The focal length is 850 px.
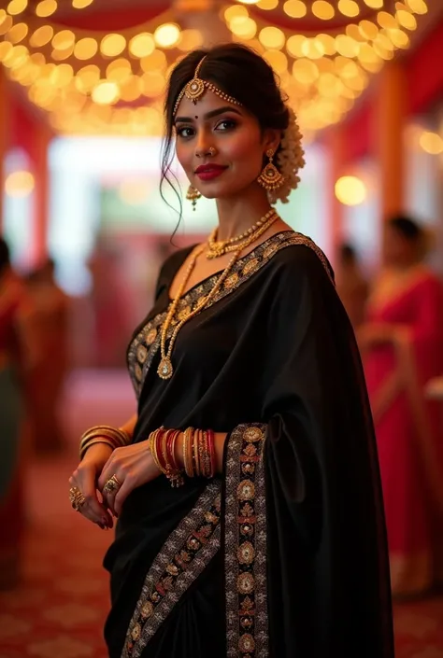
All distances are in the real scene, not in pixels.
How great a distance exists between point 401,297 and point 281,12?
233cm

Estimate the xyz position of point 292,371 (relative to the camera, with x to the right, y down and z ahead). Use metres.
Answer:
(0.11, 0.07, 1.37)

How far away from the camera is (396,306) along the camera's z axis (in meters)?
3.64

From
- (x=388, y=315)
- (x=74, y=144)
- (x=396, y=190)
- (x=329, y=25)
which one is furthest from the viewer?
(x=74, y=144)

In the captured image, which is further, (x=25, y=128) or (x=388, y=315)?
(x=25, y=128)

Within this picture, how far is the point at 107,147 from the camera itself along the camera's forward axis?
13.0 metres

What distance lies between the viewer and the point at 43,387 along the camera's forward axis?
6.95m

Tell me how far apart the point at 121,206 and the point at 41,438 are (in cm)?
718

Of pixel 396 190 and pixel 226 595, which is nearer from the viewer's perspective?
pixel 226 595

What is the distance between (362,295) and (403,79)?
2.26m

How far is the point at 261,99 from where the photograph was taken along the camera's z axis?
1521 mm

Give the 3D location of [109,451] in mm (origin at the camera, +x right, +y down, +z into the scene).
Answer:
(-205, 225, 1557)

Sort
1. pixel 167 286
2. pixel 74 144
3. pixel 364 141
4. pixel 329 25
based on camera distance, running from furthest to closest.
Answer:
1. pixel 74 144
2. pixel 364 141
3. pixel 329 25
4. pixel 167 286

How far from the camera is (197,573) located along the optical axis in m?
1.44

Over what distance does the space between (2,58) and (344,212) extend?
26.3ft

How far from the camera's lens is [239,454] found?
1408 mm

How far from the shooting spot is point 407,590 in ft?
11.1

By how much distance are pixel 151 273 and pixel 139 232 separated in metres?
0.69

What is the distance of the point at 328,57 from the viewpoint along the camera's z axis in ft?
19.4

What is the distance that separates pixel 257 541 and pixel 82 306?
1173 centimetres

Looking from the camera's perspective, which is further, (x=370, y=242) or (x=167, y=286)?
(x=370, y=242)

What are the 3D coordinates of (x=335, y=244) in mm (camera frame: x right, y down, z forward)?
(1590, -1191, 11867)

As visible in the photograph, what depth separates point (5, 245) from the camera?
3652mm
